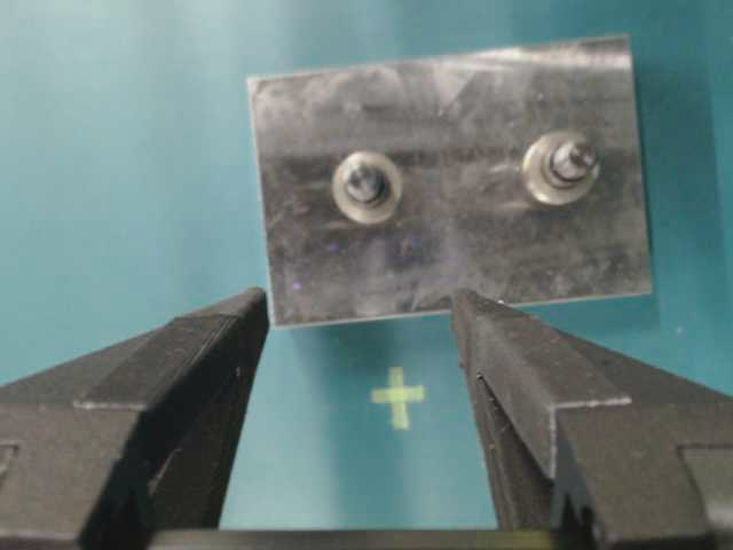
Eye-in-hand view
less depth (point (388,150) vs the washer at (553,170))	The washer at (553,170).
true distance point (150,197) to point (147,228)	14 millimetres.
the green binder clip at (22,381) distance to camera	Not in frame.
